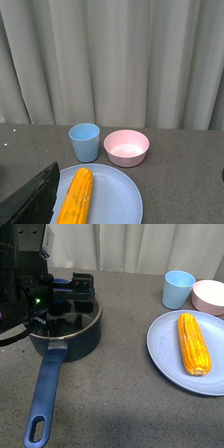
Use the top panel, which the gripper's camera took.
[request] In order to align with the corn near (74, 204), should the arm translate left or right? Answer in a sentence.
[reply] For the corn near (74, 204), it's left.
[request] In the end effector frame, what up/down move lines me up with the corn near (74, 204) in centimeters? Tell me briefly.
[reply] Looks like 23.7 cm down.
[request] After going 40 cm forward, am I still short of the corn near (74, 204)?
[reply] no
